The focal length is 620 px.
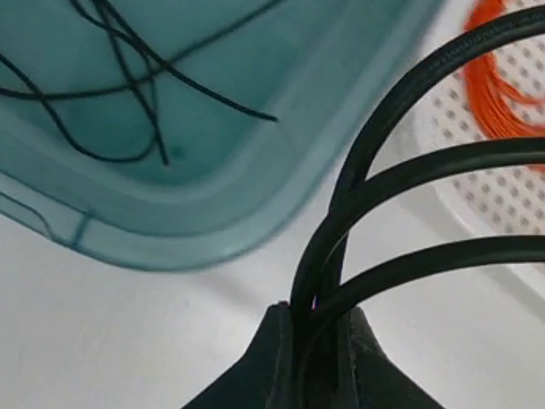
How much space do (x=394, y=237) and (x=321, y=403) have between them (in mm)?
256

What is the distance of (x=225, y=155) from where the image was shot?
0.359 meters

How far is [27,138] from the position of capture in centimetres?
34.1

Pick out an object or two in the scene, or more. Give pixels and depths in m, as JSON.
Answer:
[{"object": "teal bin", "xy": [182, 239], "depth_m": 0.276}]

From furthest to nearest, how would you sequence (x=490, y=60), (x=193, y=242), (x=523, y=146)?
(x=490, y=60)
(x=193, y=242)
(x=523, y=146)

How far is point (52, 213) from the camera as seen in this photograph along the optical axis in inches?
10.57

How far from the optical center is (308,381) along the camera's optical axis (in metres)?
0.131

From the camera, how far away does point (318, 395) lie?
131 mm

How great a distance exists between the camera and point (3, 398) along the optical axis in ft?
1.116

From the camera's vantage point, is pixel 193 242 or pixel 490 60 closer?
pixel 193 242

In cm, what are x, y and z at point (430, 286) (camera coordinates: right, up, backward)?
(10.0, -5.2, -38.3)

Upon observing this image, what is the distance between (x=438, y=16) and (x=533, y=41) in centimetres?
13.4

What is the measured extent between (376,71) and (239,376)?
219mm

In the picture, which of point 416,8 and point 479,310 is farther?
point 479,310

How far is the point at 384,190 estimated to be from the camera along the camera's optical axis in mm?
123

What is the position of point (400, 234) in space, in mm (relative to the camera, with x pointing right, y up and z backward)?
(80, -19, -379)

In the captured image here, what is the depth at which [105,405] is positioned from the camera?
1.145 ft

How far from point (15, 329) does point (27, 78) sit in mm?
134
